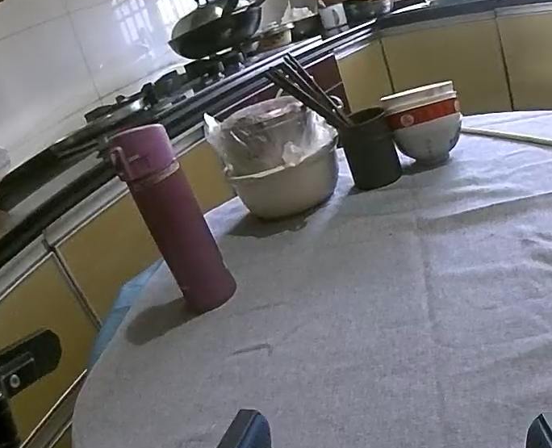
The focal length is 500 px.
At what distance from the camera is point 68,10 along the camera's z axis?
4.239 feet

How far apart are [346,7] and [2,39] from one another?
4.409 ft

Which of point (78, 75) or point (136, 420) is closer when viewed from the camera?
point (136, 420)

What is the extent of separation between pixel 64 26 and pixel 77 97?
221 millimetres

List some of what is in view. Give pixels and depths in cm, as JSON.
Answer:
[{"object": "grey tablecloth", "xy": [506, 316], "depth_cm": 32.0}]

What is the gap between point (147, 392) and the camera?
0.41 meters

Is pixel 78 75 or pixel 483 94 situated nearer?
pixel 78 75

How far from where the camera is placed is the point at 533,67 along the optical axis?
4.698 feet

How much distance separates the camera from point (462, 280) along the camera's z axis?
37.2 centimetres

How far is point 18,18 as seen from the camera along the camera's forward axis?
1.16 metres

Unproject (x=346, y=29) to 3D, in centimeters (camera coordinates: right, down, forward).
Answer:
(21.6, -67.7, 162.2)

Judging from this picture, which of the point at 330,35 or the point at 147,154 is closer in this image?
the point at 147,154

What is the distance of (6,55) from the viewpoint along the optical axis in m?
1.14

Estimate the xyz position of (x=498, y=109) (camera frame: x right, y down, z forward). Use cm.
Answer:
(74.5, -41.4, 156.2)

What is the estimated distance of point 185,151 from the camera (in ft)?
3.09

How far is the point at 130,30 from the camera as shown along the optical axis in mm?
1492

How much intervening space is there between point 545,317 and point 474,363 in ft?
0.21

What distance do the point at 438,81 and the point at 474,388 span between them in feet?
5.08
